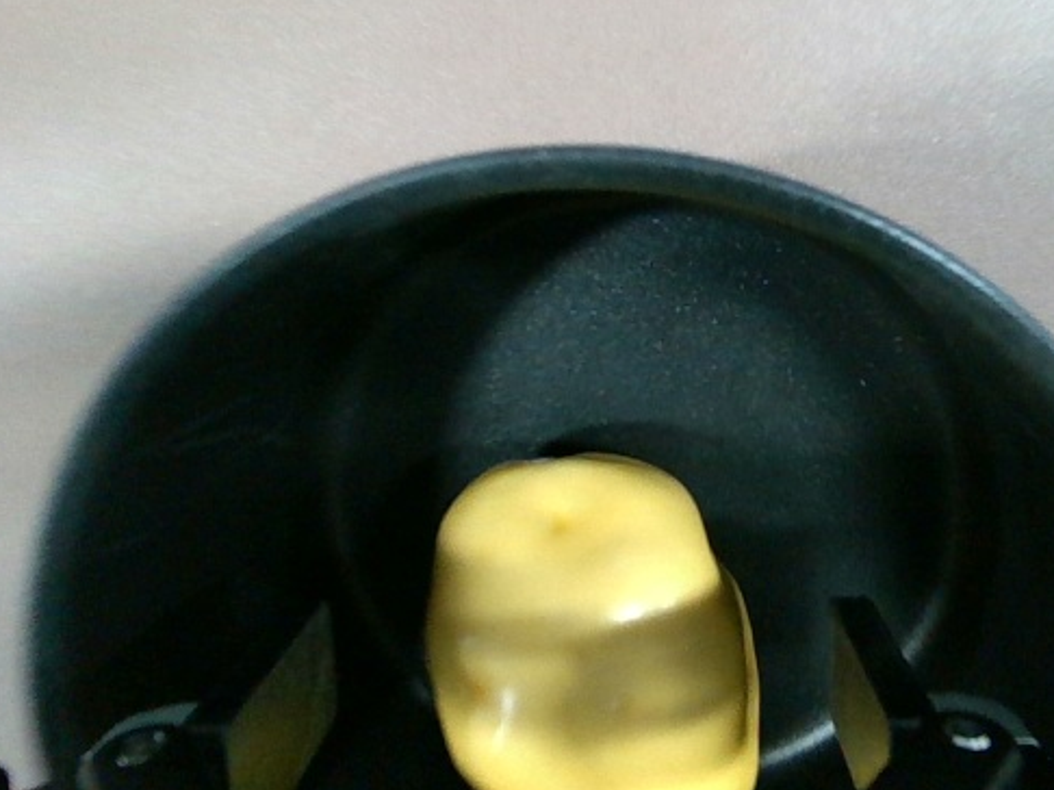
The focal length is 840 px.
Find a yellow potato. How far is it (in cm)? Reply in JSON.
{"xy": [588, 641], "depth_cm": 14.7}
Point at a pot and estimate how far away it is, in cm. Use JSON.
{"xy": [653, 304], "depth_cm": 18.5}
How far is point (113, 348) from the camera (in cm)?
20.4
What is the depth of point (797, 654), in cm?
19.9
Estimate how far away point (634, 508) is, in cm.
15.4
